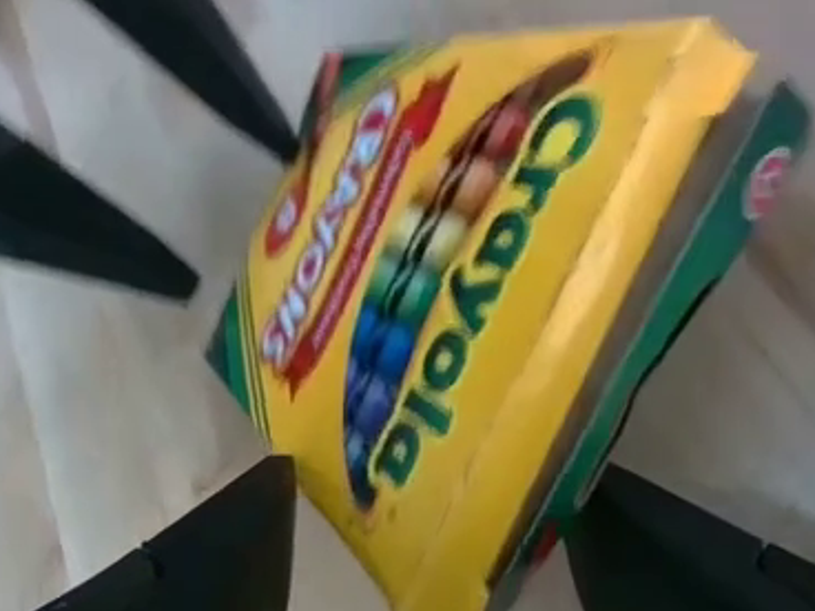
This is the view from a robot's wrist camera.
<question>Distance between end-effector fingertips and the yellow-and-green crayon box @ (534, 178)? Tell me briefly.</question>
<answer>roughly 0.051 m</answer>
